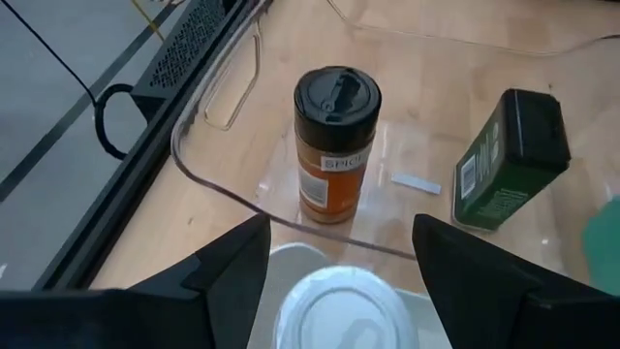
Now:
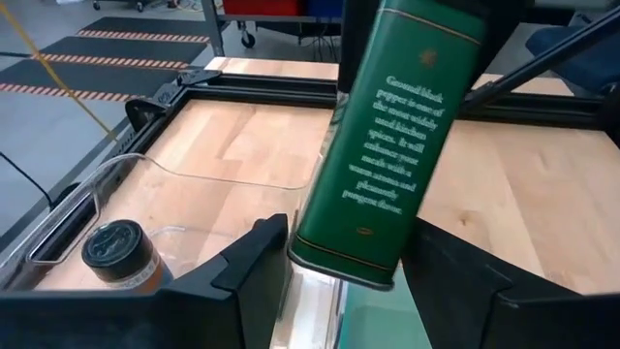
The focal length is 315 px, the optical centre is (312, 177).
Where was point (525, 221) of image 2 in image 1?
out of view
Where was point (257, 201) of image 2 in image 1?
[413, 88]
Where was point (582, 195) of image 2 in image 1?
out of view
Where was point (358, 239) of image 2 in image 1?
moved
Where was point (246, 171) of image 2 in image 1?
[388, 51]
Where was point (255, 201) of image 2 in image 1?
[411, 88]
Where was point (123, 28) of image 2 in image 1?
out of view
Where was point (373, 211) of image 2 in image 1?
moved
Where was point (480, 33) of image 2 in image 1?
moved
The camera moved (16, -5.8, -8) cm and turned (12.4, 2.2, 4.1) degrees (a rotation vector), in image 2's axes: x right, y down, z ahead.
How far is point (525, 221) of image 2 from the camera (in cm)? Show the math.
Match in image 1: out of view, so can't triangulate
Estimated depth: about 38.3 cm
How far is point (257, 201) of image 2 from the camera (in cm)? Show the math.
Match in image 1: (413, 88)
Lens distortion: small
Without the rotation = (413, 88) rotated by (-12.4, -2.2, -4.1) degrees = (392, 153)
Shift in x = 392 - 257 = 135 px
Pixels from centre = 392 - 312 = 80 px
Depth = (focal length * move right - pixels from centre * move ahead) / shift = (315 * 16 - 80 * (-8)) / 135 = (5040 - (-640)) / 135 = 5680 / 135 = 42.1 cm
